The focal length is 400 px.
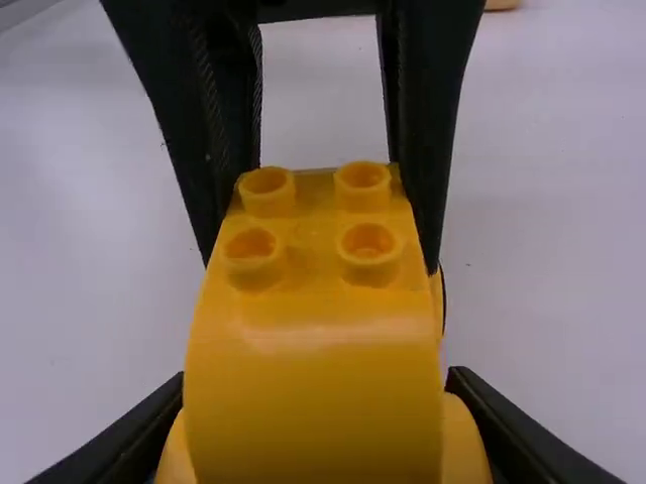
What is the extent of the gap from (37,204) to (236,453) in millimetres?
172

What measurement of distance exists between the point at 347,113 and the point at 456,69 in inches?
6.75

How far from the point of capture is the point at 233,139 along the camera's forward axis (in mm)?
101

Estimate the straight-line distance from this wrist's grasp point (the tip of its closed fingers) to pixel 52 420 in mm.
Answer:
75

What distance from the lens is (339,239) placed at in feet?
0.211

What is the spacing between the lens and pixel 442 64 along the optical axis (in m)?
0.064

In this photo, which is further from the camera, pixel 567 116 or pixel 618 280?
pixel 567 116

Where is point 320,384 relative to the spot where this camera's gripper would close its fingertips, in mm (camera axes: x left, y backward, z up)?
(1, 39, 15)

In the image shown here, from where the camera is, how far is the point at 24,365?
117mm

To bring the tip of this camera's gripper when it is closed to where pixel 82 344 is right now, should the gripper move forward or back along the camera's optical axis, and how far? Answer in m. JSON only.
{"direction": "forward", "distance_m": 0.027}

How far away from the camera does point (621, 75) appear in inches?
10.11

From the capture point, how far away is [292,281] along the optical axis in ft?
0.208

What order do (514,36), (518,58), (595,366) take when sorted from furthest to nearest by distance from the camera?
(514,36) → (518,58) → (595,366)

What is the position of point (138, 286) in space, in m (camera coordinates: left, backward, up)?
(0.065, -0.138, -0.014)

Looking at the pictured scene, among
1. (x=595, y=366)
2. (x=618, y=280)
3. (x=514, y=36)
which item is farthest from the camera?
(x=514, y=36)

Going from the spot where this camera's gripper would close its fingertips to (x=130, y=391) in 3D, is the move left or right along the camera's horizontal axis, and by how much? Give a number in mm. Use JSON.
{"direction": "left", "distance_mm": 55}

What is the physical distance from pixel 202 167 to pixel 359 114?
17.4 cm

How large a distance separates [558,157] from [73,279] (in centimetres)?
21.5

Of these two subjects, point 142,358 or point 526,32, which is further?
point 526,32

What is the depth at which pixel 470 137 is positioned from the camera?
0.669ft

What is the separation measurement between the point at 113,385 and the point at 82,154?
0.476ft

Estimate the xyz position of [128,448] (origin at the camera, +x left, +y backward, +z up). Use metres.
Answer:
(0.030, -0.061, -0.031)

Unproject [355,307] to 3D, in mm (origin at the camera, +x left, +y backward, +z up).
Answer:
(-5, -59, -9)

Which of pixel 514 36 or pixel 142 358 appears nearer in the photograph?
pixel 142 358

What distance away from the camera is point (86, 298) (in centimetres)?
13.5

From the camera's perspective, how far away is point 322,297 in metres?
0.061

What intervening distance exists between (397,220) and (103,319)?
106 millimetres
